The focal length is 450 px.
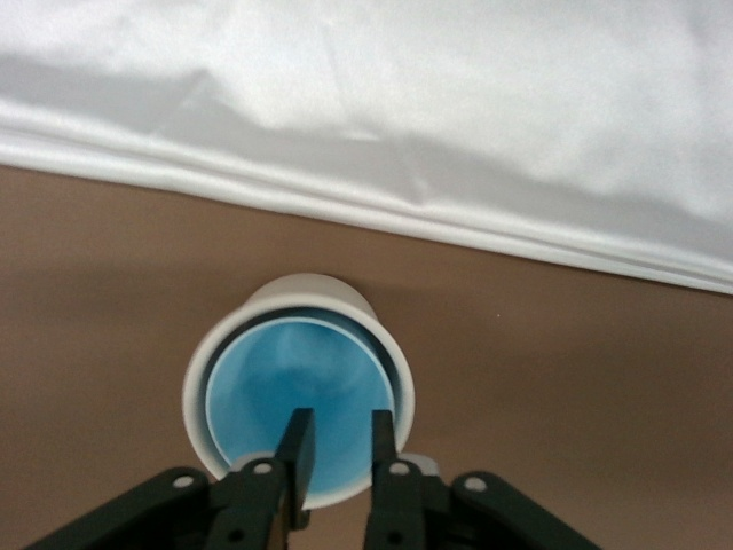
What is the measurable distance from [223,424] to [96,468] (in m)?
0.142

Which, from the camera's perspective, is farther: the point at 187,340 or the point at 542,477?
the point at 542,477

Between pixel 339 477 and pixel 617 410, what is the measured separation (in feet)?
0.654

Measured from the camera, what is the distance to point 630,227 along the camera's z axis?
26.3 cm

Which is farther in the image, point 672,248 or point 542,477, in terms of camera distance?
point 542,477

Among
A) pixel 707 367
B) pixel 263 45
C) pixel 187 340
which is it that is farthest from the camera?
pixel 707 367

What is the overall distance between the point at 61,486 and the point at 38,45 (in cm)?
24.8

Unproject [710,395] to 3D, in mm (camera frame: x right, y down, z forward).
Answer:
(225, 77, 290)

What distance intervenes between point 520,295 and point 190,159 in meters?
0.203

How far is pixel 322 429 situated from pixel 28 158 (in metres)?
0.207

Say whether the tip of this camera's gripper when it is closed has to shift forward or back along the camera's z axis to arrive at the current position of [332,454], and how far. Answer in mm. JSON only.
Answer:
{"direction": "forward", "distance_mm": 38}

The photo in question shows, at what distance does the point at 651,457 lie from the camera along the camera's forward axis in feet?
0.966

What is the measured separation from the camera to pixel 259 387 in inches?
8.62

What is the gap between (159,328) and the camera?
255 mm

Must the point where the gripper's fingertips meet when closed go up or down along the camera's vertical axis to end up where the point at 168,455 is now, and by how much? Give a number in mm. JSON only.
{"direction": "down", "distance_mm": 45}

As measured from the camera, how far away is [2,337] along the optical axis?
25.0 cm

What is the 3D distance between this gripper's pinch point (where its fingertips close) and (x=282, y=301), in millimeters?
60

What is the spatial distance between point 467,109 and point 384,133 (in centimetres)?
4.9

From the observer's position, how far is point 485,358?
273 mm

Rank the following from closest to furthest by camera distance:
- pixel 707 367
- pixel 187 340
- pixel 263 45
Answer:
pixel 263 45, pixel 187 340, pixel 707 367

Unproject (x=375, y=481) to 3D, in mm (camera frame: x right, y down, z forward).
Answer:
(1, 53, 115)

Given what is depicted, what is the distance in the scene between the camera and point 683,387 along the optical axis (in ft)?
0.944

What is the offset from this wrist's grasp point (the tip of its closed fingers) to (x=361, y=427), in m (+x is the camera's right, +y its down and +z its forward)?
(0.006, 0.007, 0.044)

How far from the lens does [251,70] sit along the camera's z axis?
0.234m

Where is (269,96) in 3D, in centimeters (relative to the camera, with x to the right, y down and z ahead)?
(-5.4, -9.8, 23.6)

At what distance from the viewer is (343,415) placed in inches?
8.78

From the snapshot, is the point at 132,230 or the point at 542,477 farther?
the point at 542,477
